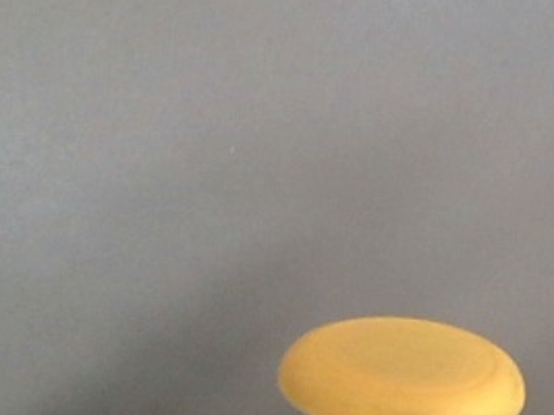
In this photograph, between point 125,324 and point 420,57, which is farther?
point 125,324

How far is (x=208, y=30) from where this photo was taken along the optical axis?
0.40 metres

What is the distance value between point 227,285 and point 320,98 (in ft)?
0.35

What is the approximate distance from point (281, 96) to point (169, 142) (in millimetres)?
60

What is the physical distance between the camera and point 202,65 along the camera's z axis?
1.324 ft

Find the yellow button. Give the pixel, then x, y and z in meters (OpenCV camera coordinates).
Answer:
(397,384), at (0.018, 0.026, 0.117)

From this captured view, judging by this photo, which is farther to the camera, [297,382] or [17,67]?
[17,67]

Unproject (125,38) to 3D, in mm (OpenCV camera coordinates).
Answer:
(-69, -78, 405)

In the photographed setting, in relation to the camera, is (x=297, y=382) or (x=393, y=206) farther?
(x=393, y=206)

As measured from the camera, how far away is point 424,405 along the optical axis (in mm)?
114

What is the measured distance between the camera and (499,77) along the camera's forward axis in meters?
0.39

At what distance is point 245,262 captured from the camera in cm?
42.4

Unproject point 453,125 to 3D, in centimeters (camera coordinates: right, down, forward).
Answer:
(8.7, -4.1, 39.6)

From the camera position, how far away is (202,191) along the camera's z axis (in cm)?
41.8

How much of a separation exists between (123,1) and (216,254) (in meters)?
0.13

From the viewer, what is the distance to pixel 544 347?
0.42m

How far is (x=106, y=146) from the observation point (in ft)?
1.37

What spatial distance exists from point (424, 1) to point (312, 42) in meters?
0.06
